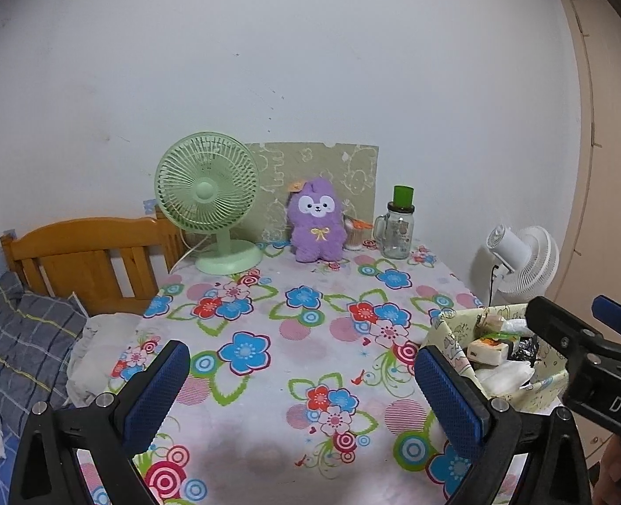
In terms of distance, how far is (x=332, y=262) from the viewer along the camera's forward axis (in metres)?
0.673

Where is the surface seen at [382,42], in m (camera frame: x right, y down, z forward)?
(0.208, -0.596, 0.576)

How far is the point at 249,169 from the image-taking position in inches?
19.95

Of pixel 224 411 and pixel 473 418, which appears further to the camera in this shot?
pixel 224 411

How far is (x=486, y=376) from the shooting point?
0.819 ft

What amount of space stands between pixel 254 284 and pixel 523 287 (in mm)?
812

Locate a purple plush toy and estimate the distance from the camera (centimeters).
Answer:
(317, 222), 66.0 centimeters

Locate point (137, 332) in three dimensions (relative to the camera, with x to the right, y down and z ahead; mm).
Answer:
(-314, 143, 405)

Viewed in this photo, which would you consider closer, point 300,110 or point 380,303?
point 380,303

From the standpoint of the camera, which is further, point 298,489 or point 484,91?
point 484,91

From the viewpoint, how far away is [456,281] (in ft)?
1.955

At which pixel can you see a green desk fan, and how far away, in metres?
(209,197), 0.490 metres

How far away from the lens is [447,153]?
28.93 inches

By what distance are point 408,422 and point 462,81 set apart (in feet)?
2.984

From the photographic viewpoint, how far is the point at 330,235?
662mm

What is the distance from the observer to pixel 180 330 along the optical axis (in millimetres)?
426

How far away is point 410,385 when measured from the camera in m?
0.334

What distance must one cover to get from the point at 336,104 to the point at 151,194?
1.910 ft

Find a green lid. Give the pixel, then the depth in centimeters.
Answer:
(403,196), 64.2 centimeters

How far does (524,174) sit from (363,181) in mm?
688

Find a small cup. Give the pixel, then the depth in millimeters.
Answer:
[354,235], 727 millimeters
